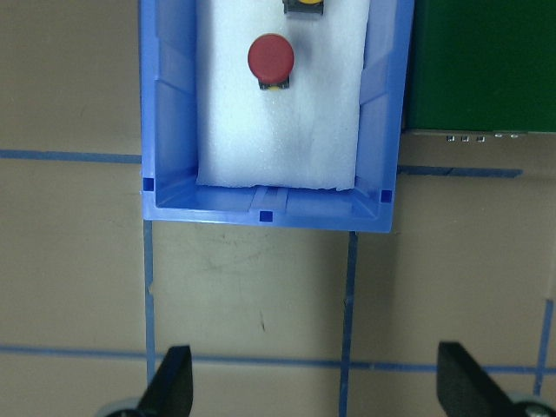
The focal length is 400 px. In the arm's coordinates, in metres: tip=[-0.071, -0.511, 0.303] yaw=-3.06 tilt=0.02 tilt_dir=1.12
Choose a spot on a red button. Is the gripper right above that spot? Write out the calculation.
Red button: at (271, 52)
Spot straight below the gripper: (295, 225)
Offset right in the image ≈ -0.020 m
Offset up in the image ≈ 0.163 m
Image right, in the arm's axes = (cos(yaw), sin(yaw)) = (cos(-3.06), sin(-3.06)) = (-0.997, -0.082)
Image up, in the arm's axes = (-sin(yaw), cos(yaw)) = (0.082, -0.997)
Move = offset right · image right + offset up · image up = -0.020 · (-0.997, -0.082) + 0.163 · (0.082, -0.997) = (0.033, -0.161) m
Target = tip + move = (-0.071, -0.511) + (0.033, -0.161) = (-0.038, -0.672) m
Length of the move = √(0.033² + (-0.161)²) = 0.164 m
Lined up (within 0.02 m)? 0.164 ≥ 0.02, so no
